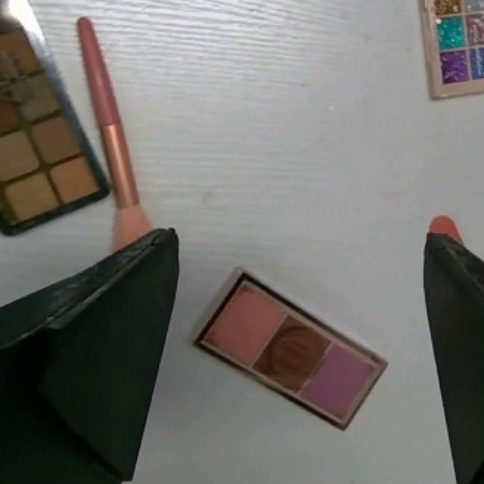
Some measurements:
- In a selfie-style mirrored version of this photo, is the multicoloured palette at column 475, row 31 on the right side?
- No
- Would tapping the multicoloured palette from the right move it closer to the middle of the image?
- Yes
